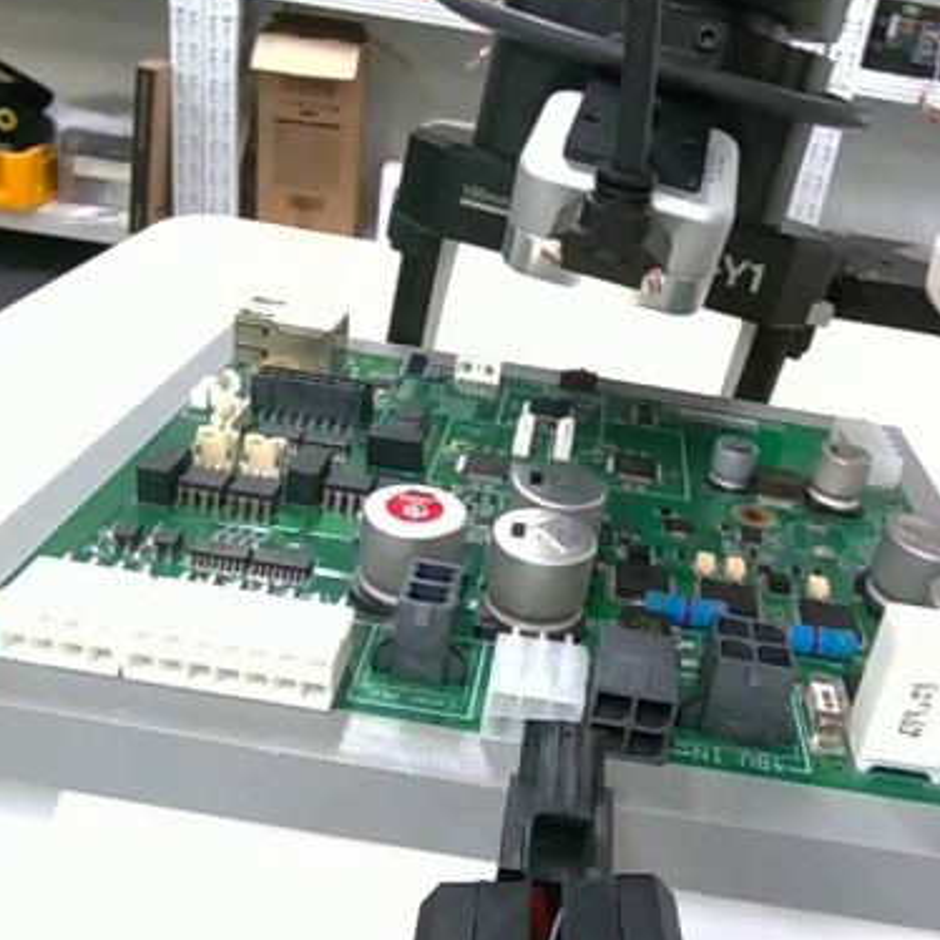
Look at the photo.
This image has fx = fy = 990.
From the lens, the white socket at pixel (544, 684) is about 14cm away.
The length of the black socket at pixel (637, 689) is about 2cm.
